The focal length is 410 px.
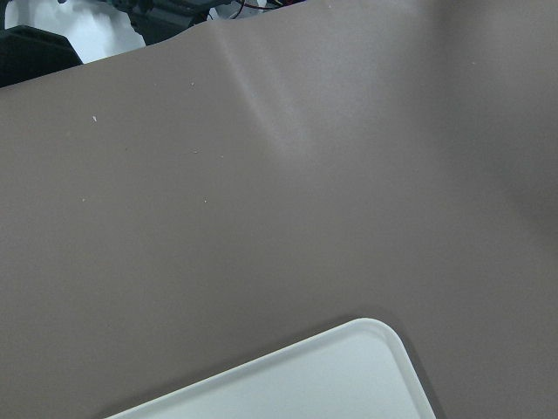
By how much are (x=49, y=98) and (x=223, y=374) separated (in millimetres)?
354

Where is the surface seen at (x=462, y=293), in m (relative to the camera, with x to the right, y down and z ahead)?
(0.177, 0.079, 0.393)

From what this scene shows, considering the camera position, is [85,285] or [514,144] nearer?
[85,285]

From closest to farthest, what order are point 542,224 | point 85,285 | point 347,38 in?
point 85,285 → point 542,224 → point 347,38

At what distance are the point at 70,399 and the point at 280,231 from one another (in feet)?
0.789

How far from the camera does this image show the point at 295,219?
16.27 inches

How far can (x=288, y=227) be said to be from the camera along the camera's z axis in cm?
41.0

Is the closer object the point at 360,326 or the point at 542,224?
the point at 360,326

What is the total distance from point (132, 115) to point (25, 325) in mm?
235

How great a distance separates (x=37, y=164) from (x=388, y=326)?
1.282 ft

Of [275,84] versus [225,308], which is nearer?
[225,308]

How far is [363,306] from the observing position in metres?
0.387

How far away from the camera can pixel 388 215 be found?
417mm

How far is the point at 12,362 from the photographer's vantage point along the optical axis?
0.363 m

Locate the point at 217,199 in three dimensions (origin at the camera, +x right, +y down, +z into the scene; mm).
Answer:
(-64, -13, 418)

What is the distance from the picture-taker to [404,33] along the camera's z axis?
0.493 metres

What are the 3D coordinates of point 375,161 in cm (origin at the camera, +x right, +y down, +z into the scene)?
(10.3, -5.5, 43.6)

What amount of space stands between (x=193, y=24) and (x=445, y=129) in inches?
13.12

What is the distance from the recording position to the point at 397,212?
0.418 m

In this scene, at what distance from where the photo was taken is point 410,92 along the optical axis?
465mm

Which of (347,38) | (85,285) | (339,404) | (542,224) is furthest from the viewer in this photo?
(347,38)

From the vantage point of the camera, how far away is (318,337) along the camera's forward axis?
371 mm

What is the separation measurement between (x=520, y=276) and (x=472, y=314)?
6.5 centimetres
